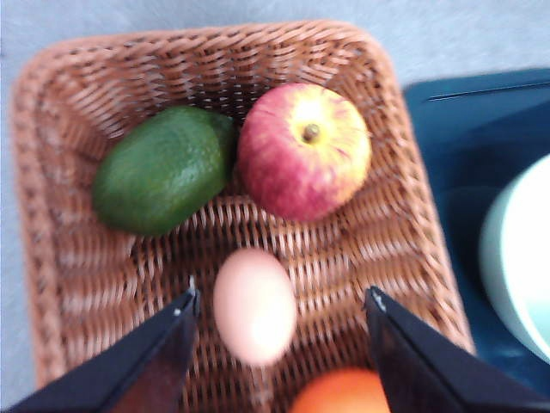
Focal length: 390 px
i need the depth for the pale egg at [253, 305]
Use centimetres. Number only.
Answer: 20.0
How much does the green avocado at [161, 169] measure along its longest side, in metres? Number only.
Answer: 0.087
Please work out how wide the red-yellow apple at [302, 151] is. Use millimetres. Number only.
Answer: 68
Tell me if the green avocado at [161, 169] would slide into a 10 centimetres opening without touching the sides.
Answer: Yes.
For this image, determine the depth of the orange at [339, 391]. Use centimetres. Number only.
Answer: 19.2
